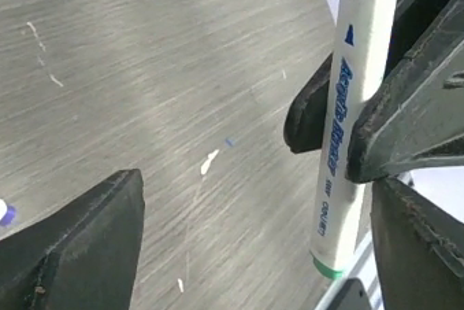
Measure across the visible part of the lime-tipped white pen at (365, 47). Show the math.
True size: about 1.2 cm
Opposite edges: (334, 43), (387, 51)
Size in the image = sqrt((387 - 334)^2 + (51 - 43)^2) = 54 px
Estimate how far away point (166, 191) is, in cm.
37.5
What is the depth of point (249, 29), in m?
0.500
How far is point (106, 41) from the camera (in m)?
0.363
